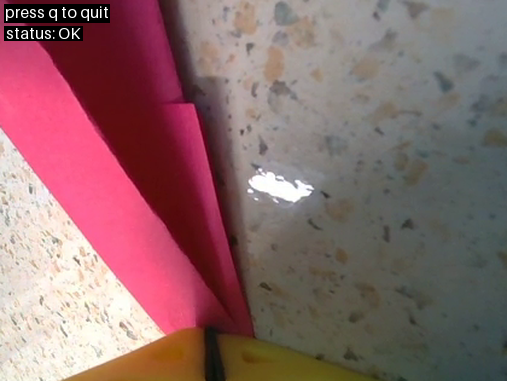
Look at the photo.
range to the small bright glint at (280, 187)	70 millimeters
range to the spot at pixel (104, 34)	72 millimeters
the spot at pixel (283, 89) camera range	63 millimeters
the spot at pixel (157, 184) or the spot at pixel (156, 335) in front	the spot at pixel (157, 184)
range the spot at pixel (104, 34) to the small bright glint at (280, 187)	36 millimeters
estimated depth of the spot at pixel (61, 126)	89 millimeters
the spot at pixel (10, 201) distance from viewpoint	128 millimeters
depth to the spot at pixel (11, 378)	195 millimeters
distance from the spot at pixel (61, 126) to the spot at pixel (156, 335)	52 millimeters
